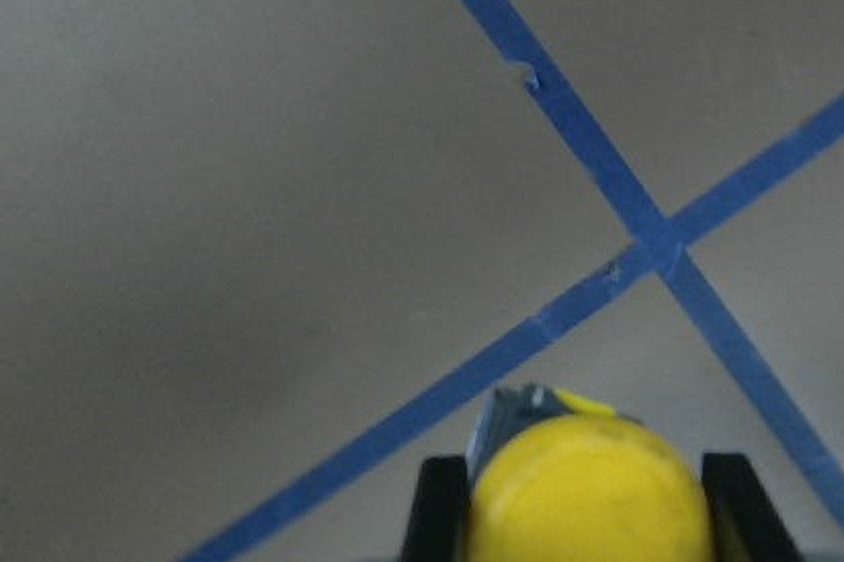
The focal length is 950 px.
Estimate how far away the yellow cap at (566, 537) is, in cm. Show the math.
True span ≈ 3.6 cm
Edge pixels: (470, 537), (709, 537)
Apparent span = 709 − 470 = 239 px
Depth = focal length × true span / apparent span = 950 × 3.6 / 239 = 14.3 cm
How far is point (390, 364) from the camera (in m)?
0.266
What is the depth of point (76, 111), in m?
0.251
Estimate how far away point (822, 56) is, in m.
0.256
